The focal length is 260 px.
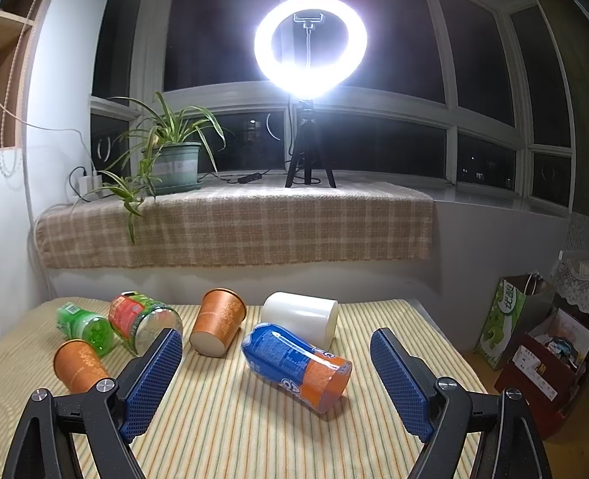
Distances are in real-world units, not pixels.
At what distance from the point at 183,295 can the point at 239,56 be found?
1.111m

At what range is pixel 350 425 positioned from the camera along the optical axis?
8.63 inches

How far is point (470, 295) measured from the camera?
1.832ft

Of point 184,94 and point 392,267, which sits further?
point 184,94

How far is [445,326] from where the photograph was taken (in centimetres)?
57.9

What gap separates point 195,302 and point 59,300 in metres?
0.344

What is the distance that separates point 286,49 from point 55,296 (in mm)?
1301

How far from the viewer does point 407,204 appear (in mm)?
470

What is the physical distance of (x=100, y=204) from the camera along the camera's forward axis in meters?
0.481

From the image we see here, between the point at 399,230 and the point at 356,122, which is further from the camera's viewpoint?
the point at 356,122

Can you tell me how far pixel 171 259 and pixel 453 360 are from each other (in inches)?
20.30

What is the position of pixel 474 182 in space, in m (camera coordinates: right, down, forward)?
(1.065, -0.352, 1.258)

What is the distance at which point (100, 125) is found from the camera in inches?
28.53

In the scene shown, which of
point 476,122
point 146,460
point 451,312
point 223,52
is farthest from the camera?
point 476,122

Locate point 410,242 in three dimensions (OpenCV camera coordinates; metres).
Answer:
(0.232, 0.004, 0.490)

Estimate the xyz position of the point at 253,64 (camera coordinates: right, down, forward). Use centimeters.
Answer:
(-17.6, -82.3, 101.7)

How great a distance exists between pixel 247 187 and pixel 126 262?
1.015 feet

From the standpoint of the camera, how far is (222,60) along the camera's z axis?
1002 millimetres

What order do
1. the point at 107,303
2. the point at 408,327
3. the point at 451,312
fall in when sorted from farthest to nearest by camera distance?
the point at 451,312 → the point at 107,303 → the point at 408,327

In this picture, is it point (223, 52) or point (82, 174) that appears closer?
point (82, 174)

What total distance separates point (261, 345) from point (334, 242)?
0.865 feet

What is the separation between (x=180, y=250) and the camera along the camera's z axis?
464mm

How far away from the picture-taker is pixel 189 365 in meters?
0.299
